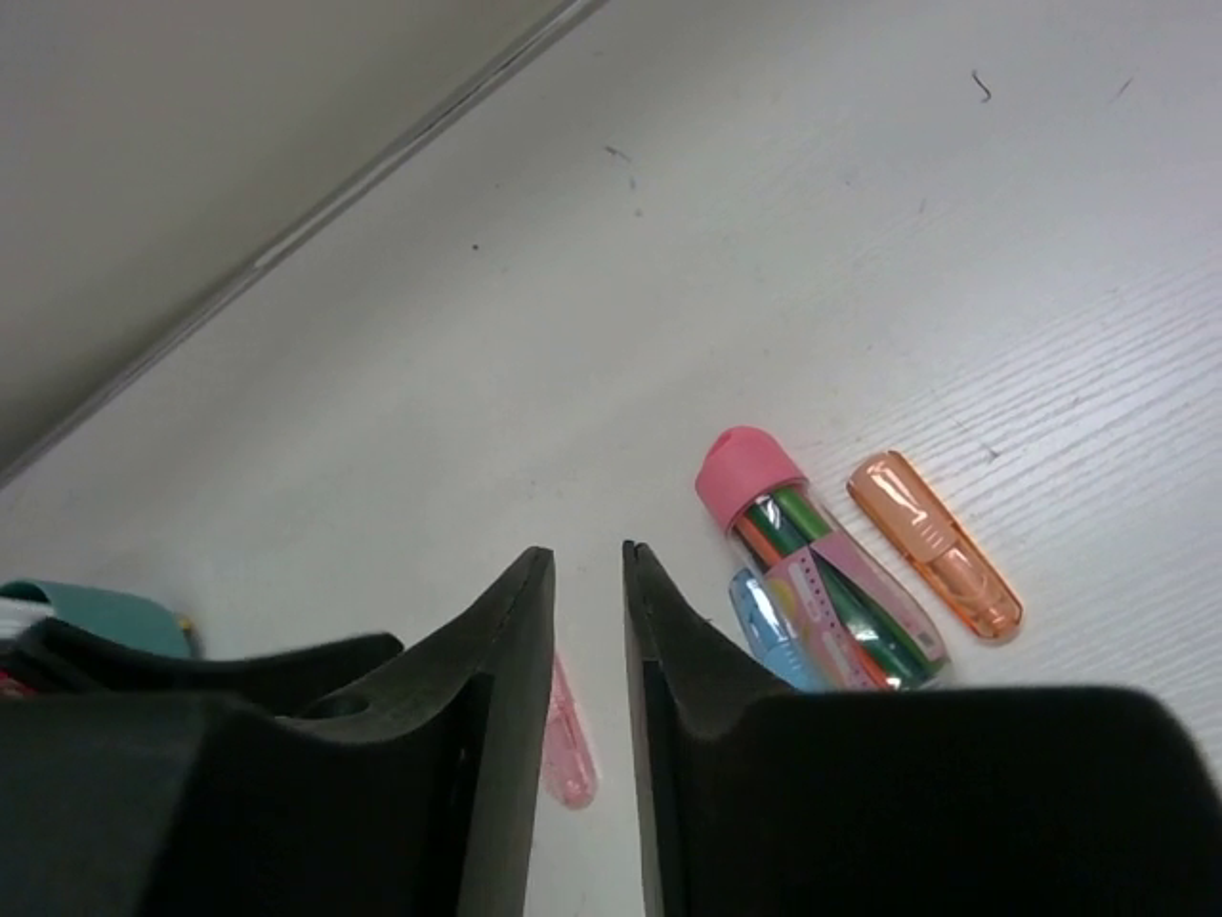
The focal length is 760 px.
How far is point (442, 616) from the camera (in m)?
0.412
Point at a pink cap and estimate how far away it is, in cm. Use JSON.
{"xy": [745, 467], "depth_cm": 31.3}
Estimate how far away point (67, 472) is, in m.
0.651
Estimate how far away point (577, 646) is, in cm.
36.8
